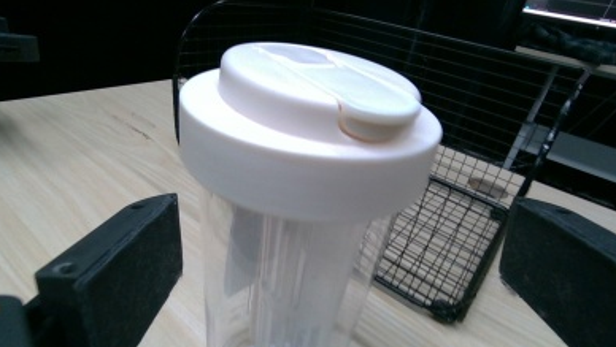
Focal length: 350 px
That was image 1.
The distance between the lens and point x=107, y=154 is 0.379m.
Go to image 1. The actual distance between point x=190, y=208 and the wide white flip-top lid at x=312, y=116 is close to 0.264m.
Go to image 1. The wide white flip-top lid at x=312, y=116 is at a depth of 0.088m.
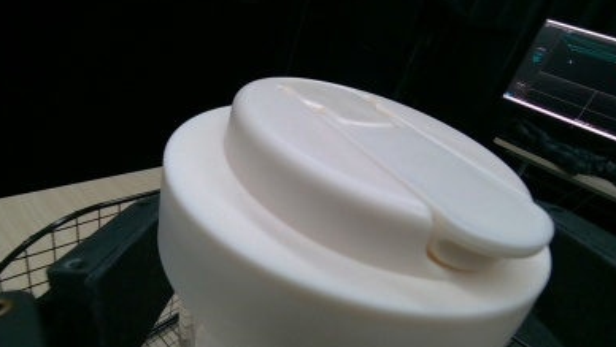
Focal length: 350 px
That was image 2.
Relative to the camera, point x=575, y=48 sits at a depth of 1.380m.
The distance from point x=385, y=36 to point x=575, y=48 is 0.760m.
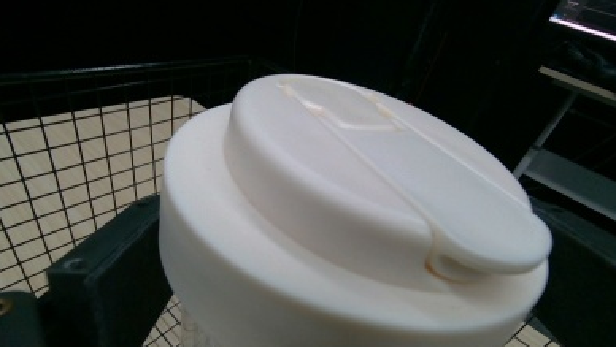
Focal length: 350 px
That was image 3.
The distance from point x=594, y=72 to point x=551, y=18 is 0.412m.
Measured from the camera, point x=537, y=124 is 1.488m away.
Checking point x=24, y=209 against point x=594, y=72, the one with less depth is point x=24, y=209.
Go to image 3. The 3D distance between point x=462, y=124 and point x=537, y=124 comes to 0.361m.
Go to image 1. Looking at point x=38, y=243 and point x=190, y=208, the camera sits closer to point x=38, y=243.
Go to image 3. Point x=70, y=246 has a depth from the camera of 0.266m.
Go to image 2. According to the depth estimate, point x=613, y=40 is 1.316m from the camera.
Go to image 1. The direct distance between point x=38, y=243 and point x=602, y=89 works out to 2.058m.
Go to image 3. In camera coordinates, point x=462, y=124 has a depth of 1.419m.
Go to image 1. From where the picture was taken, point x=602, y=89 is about 1.562m away.
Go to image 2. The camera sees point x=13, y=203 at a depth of 0.406m.
